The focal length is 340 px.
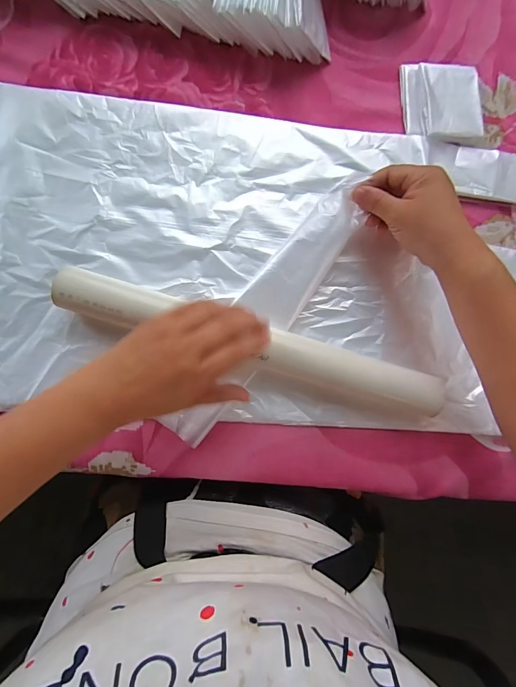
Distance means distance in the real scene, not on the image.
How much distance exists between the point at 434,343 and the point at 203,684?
1.069 feet

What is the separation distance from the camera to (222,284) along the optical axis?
13.32 inches

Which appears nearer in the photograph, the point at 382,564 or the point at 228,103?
the point at 228,103

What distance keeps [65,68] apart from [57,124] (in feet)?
0.20

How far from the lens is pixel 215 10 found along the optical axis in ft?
1.06

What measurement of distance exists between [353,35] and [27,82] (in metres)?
0.34

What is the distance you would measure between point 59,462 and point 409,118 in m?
0.46

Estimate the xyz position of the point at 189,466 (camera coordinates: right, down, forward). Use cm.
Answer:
(-6.7, 12.1, 33.5)

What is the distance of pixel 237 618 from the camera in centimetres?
20.1

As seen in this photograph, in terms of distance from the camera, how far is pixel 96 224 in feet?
1.08

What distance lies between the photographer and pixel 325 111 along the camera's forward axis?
36.4 cm

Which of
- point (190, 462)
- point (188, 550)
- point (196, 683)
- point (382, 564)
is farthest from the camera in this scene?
point (382, 564)

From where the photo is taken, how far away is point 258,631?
191 millimetres

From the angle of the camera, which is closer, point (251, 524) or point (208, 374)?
point (208, 374)

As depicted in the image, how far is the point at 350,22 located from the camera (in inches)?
14.65

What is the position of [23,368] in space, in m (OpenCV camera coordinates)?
(-0.216, 0.023, 0.315)

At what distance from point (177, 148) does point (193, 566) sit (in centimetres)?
38.4

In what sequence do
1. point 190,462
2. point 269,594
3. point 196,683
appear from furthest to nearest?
point 190,462, point 269,594, point 196,683

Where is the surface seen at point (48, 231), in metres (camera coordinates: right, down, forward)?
(-0.199, -0.107, 0.326)

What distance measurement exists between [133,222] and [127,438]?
21.0cm

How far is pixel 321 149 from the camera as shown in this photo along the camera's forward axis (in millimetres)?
354

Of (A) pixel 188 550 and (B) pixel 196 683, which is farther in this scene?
(A) pixel 188 550

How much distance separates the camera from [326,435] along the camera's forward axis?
340 mm
